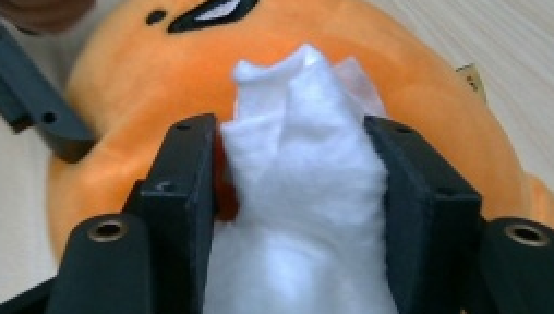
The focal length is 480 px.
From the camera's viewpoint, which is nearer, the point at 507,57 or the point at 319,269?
the point at 319,269

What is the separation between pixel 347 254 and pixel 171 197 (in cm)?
3.4

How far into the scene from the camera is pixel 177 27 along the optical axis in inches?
4.60

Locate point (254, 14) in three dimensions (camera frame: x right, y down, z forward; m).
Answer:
(-0.006, -0.036, 0.118)

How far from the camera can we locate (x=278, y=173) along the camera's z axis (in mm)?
88

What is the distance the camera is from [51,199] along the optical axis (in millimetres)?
121

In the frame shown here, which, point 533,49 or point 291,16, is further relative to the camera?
point 533,49

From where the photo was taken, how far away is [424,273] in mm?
72

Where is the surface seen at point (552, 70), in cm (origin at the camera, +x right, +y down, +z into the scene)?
(13.0, -4.1, 23.1)

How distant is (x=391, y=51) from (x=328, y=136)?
1.16 inches

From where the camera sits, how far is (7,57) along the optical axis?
111 millimetres

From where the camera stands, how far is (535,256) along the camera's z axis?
0.062 m

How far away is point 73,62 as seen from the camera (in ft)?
0.802

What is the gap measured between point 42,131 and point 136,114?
23 mm

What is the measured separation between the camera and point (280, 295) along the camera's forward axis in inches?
3.26

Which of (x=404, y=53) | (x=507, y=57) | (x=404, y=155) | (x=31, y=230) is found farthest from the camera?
(x=507, y=57)

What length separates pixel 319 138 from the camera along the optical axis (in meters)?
0.087

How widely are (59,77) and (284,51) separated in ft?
0.559

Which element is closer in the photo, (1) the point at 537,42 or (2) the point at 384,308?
(2) the point at 384,308

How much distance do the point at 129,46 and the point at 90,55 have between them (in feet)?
0.053

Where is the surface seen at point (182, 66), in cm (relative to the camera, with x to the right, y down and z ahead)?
(-2.3, -2.2, 11.2)

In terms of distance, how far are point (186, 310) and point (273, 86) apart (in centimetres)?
4.6

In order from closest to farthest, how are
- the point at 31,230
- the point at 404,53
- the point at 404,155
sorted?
the point at 404,155
the point at 404,53
the point at 31,230
